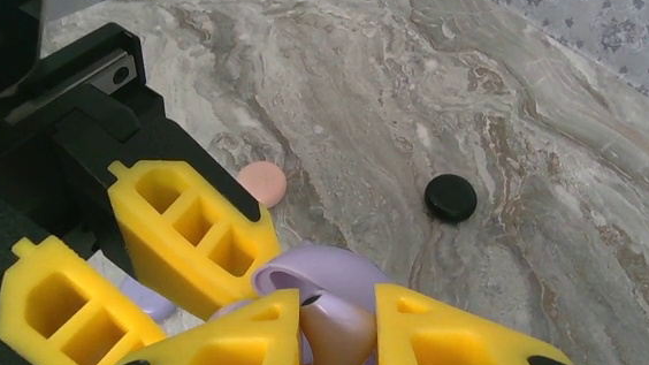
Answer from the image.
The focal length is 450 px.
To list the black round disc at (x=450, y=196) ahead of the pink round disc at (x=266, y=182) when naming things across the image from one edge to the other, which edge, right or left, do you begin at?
Right
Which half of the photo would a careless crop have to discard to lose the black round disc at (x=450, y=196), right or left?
Right
